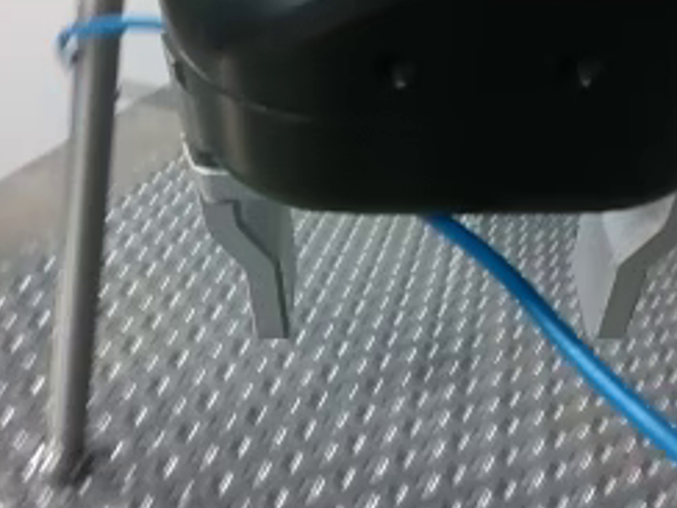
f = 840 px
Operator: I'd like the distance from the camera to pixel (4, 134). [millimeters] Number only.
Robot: 1326
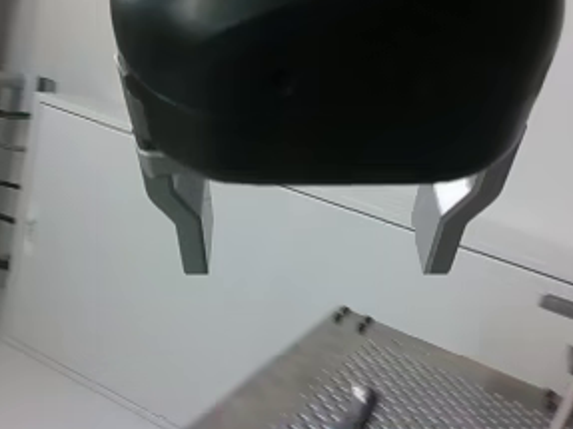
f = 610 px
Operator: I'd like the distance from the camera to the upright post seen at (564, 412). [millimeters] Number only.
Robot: 519
